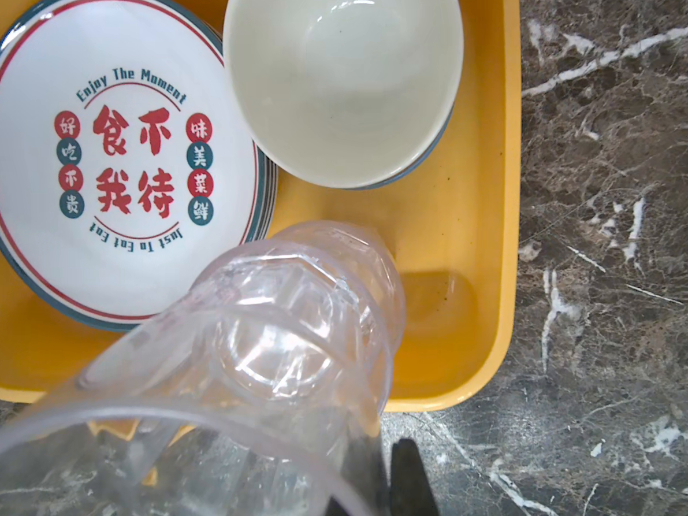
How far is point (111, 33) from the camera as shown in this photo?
0.253 metres

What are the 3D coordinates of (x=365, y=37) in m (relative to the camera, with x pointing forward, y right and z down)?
(0.215, 0.013, -0.117)

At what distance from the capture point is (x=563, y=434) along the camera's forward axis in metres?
0.276

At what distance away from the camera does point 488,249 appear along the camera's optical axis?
225mm

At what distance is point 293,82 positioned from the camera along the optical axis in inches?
8.50

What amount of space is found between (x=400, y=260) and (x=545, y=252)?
0.330 ft

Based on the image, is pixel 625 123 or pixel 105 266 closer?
pixel 625 123

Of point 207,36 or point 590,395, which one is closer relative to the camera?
point 207,36

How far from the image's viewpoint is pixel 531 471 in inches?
11.21

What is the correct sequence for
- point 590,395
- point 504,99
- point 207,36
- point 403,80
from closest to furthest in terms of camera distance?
point 504,99 → point 403,80 → point 207,36 → point 590,395

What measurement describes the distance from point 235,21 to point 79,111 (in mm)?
153

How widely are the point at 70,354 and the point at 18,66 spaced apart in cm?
18.1

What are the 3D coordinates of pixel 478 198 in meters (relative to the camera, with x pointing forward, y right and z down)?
(0.246, 0.089, -0.037)

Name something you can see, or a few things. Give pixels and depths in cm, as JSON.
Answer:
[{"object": "bowls", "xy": [344, 41], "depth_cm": 21.8}, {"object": "plates", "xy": [115, 155], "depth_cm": 27.3}]

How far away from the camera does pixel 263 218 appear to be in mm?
244

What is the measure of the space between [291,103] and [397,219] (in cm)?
10.3

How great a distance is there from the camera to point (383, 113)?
21.3 cm

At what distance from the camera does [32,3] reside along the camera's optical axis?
0.260 meters
